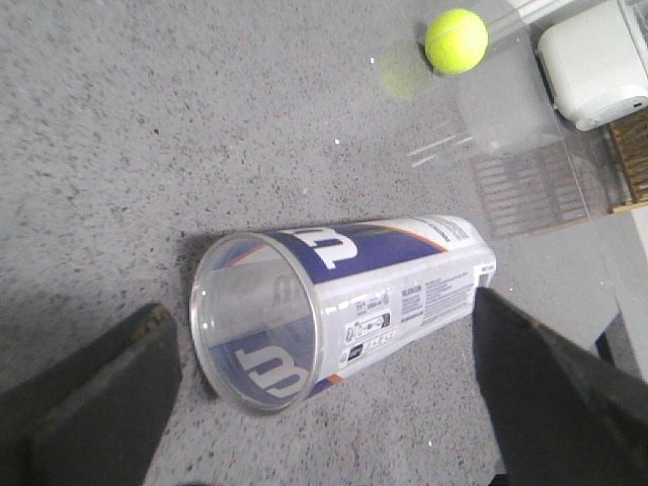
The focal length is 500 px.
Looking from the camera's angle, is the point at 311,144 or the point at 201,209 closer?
the point at 201,209

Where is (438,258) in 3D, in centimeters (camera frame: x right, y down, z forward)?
(6.4, 2.1, 28.0)

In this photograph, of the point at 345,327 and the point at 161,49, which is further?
the point at 161,49

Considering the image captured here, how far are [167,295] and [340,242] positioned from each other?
82 mm

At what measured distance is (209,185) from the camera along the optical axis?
264 mm

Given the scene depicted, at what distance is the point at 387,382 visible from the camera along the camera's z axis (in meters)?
0.33

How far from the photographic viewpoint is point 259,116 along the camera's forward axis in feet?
1.02

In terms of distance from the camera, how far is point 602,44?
0.88m

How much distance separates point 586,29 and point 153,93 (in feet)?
2.91

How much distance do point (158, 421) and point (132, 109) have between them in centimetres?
18.0

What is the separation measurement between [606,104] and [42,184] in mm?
948

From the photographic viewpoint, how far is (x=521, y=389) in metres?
0.09

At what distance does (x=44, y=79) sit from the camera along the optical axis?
21.3 centimetres

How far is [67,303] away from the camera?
0.19 meters

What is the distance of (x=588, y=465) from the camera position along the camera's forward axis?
68 millimetres

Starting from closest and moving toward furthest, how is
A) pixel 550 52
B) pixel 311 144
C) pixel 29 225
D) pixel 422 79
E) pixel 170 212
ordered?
pixel 29 225 < pixel 170 212 < pixel 311 144 < pixel 422 79 < pixel 550 52

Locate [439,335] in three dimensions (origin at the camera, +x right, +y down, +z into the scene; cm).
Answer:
(9.1, 9.1, 39.4)

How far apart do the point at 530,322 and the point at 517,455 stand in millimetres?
23

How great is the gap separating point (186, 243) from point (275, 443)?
108 mm

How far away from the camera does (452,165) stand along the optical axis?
0.52m

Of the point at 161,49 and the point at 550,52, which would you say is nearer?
the point at 161,49

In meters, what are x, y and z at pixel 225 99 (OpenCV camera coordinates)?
(-0.059, -0.071, 0.293)

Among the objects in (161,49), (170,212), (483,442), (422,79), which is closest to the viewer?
(170,212)
